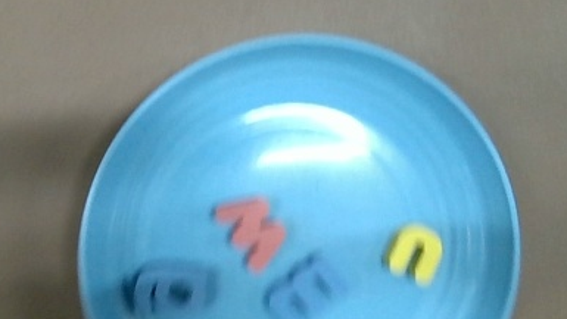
Q1. How wide is the yellow n-shaped letter, for grasping purposes, in mm? Just the number.
A1. 25

Q2. Any idea how far the yellow n-shaped letter at (414, 252) is from the blue plate at (302, 199), in mm? Just the number.
A2. 60

